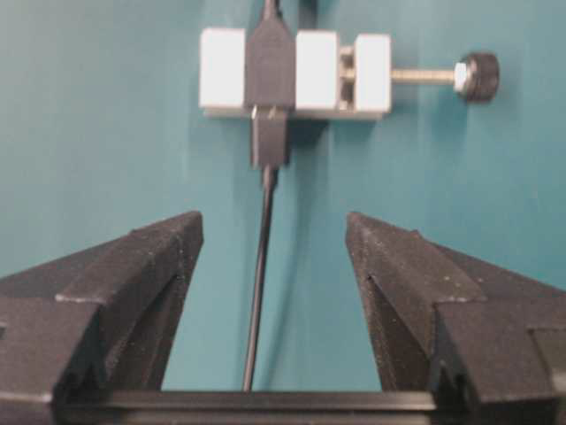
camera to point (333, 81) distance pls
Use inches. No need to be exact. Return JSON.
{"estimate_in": 8}
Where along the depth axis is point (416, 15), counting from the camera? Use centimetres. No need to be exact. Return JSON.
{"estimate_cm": 22}
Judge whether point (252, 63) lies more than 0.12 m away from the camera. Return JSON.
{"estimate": true}
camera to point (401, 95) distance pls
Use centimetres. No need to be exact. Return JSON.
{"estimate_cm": 22}
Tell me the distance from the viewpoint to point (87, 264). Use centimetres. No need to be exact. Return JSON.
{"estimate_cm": 10}
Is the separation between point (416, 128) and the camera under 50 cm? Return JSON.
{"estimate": true}
